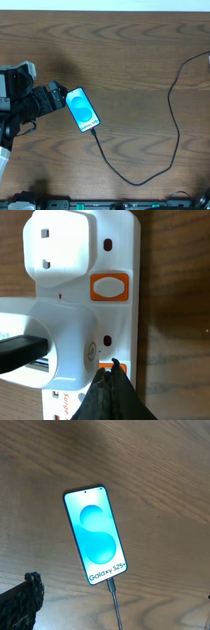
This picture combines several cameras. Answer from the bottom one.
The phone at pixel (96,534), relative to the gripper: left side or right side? Hmm, left.
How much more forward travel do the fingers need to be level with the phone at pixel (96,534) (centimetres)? The phone at pixel (96,534): 20.6 centimetres.
